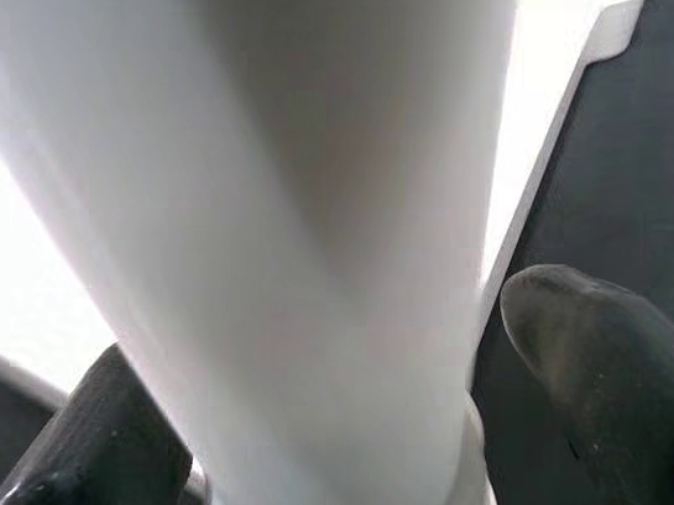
Determine whether the surface at (63,443) is located at a distance greater than 1 inch from the camera.
=> yes
Does the camera see the surface at (515,206) from a shorter distance than the surface at (564,331)?
=> no
Can you tell how far the surface at (604,331) is from the camera? Give it in inches. Number only.
=> 2.9
What's the camera depth reading for the surface at (604,325)? Give it in inches. Number only.
=> 3.0
